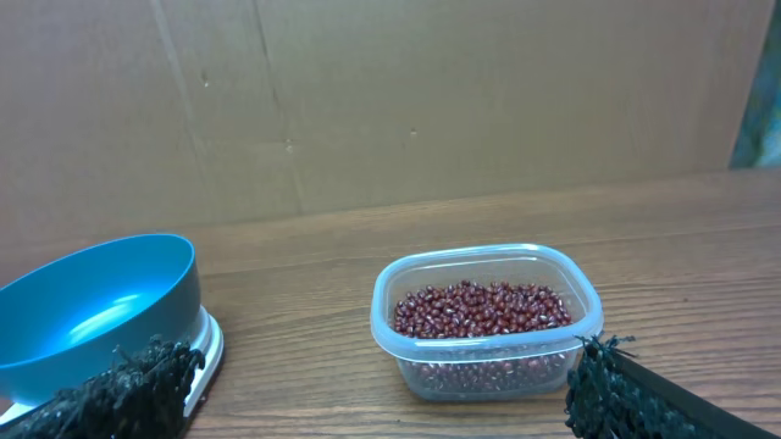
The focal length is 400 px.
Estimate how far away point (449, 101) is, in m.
0.568
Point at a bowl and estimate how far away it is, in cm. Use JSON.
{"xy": [481, 367], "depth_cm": 25.5}
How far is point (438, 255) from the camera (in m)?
0.343
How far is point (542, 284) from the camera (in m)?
0.330
